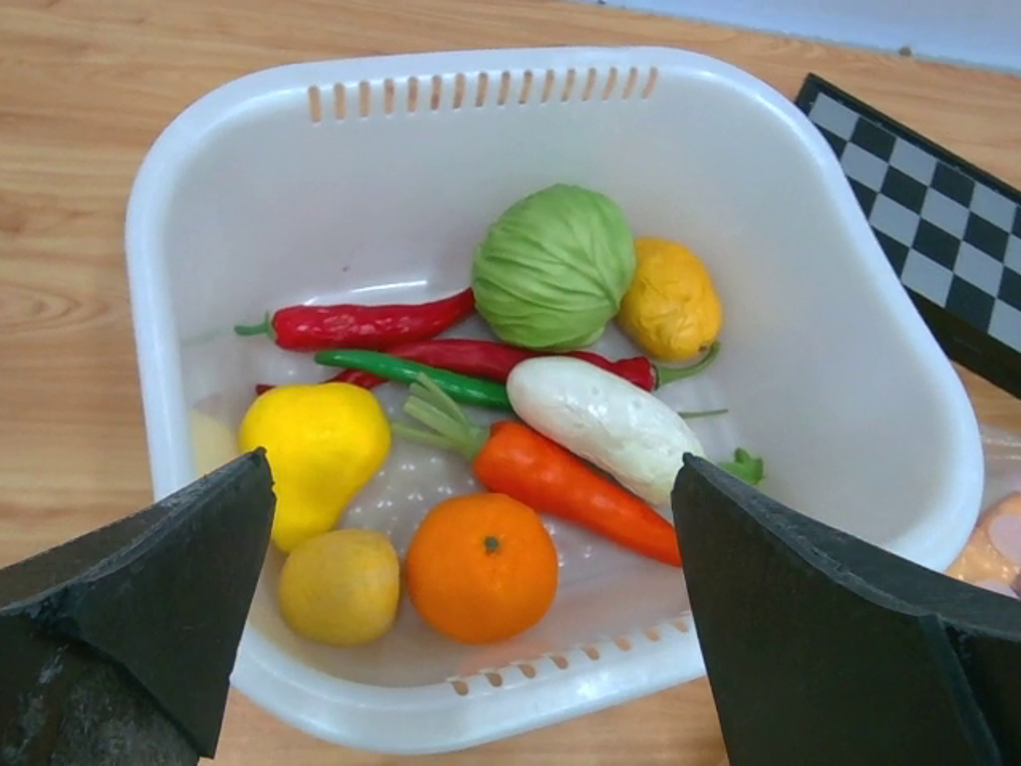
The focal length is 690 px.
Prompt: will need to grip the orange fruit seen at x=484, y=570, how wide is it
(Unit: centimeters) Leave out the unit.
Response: 7

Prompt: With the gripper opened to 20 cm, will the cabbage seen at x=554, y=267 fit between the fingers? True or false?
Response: true

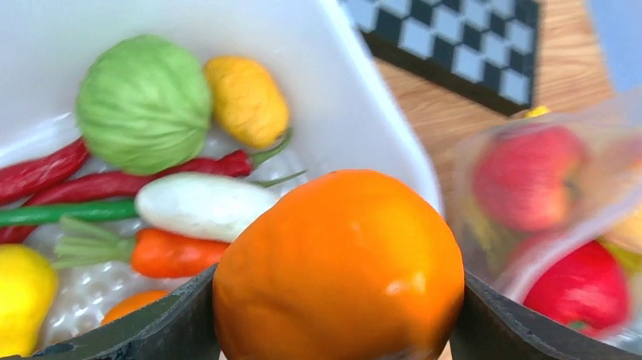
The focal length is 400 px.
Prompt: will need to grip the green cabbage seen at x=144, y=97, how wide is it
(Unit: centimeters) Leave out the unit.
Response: 9

